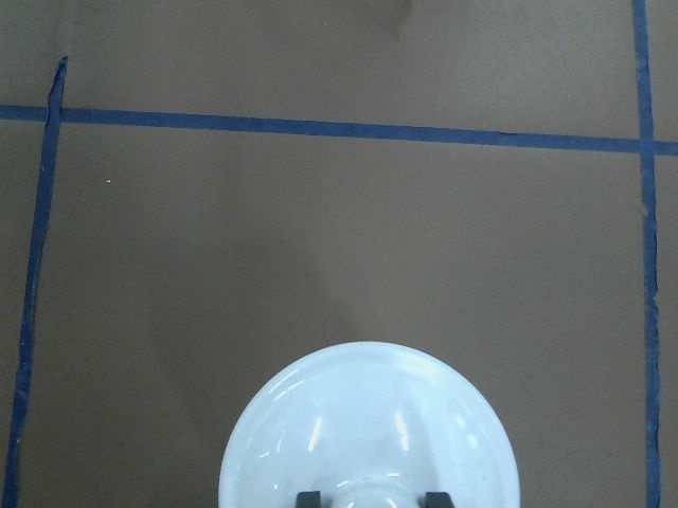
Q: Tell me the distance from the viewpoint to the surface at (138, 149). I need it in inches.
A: 12.8 in
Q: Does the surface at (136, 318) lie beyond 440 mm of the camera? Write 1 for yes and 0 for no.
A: 0
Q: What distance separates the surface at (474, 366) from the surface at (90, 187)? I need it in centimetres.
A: 27.5 cm
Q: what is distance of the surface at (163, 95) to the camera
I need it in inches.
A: 12.9 in
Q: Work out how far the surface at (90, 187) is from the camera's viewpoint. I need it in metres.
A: 0.321 m
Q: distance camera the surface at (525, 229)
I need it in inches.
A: 12.9 in
